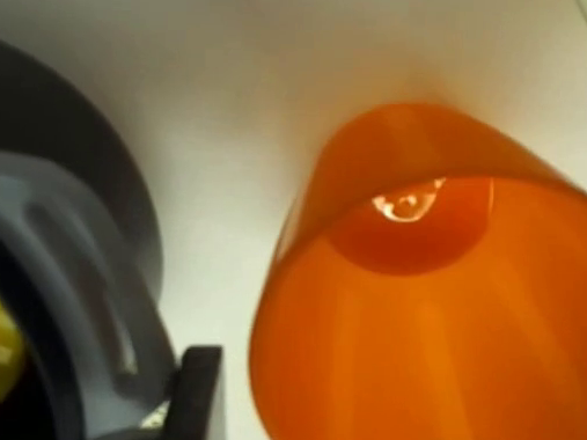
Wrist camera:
Can you tell how much farther the camera is from the spot at pixel x=545, y=134 than from the black pot at x=1, y=75?
Options: 3.0 cm | 5.3 cm

3.0 cm

Would the spot at pixel x=491, y=396 be farther from the viewpoint than the spot at pixel x=110, y=82?
Options: No | Yes

No

Tell me how far into the scene the orange cup at x=464, y=365 sits, measured from the camera.
Options: 9.9 cm | 19.4 cm

19.4 cm

what's the real distance the spot at pixel x=293, y=6 to the black pot at x=1, y=75
Options: 13.8 cm | 6.9 cm

6.9 cm

distance from camera to the spot at pixel x=474, y=2?
Options: 11.4 cm | 20.5 cm

20.5 cm

What distance separates the spot at pixel x=559, y=325 from the camera?
Options: 29.5 cm | 11.2 cm | 18.2 cm | 6.9 cm

18.2 cm

Distance from camera to the spot at pixel x=470, y=403: does it exceed 10 cm?
Options: Yes | No

Yes

